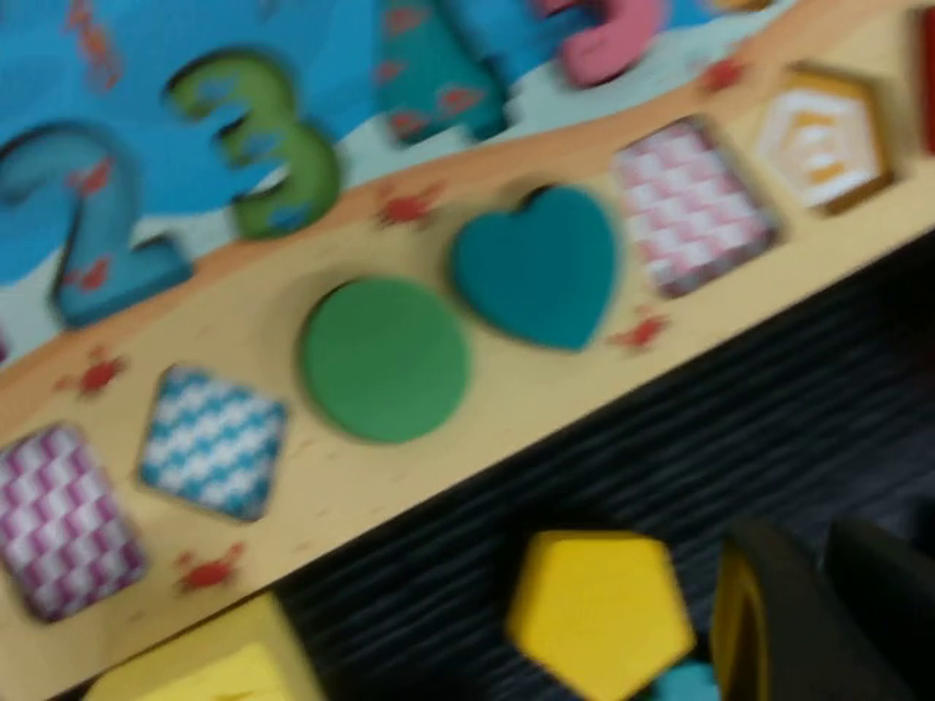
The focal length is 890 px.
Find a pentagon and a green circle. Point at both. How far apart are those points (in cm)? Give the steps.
Pentagon: at (601, 615), depth: about 17.6 cm
Green circle: at (383, 358), depth: about 17.2 cm
Gap in the image plane: about 6.6 cm
Depth gap = 17.6 - 17.2 = 0.4 cm
Total distance = sqrt(gap in the image plane^2 + depth gap^2) = sqrt(6.6^2 + 0.4^2) = 6.6 cm
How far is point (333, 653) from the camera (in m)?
0.174
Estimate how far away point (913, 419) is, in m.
0.201
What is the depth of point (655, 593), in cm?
17.8
